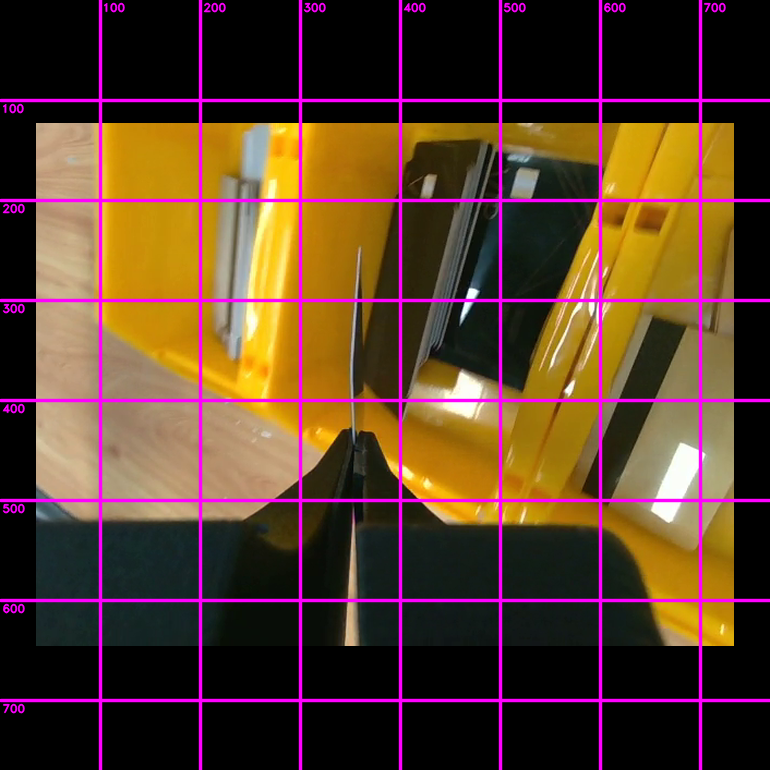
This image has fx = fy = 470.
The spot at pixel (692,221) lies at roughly 18 centimetres from the camera.
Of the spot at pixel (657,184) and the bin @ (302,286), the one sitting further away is the bin @ (302,286).
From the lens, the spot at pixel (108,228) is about 24 centimetres away.
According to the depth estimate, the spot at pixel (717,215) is 17 centimetres from the camera.
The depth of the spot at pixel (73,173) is 36 centimetres.
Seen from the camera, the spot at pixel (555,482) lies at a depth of 15 centimetres.
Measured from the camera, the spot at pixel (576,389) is 14 centimetres away.
